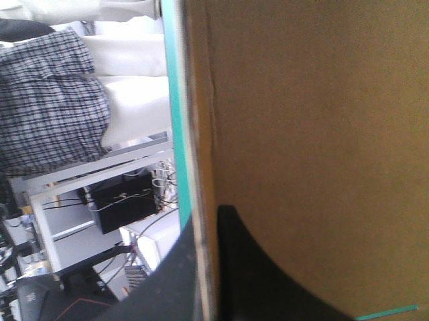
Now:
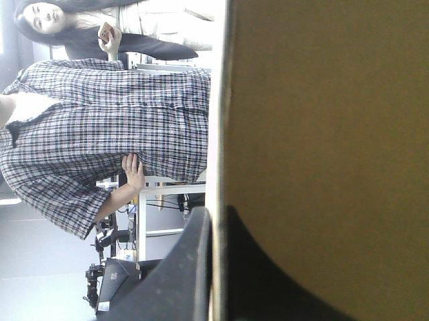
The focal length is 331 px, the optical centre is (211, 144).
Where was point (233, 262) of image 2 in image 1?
on the gripper
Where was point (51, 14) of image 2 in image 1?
out of view
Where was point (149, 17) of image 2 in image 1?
out of view
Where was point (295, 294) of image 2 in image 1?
on the gripper
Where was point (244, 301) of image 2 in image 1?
on the gripper
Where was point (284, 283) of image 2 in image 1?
on the gripper
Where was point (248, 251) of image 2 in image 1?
on the gripper
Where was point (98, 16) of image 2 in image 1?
out of view
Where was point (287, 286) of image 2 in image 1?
on the gripper
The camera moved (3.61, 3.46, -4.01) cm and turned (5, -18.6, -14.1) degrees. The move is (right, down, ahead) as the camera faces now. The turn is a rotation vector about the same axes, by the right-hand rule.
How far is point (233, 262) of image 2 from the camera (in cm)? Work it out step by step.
Same point in image 1: it moves with the camera, so can't triangulate
Estimated depth ≈ 8.0 cm
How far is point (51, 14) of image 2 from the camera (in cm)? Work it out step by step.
Same point in image 1: out of view, so can't triangulate
Estimated depth ≈ 159.7 cm
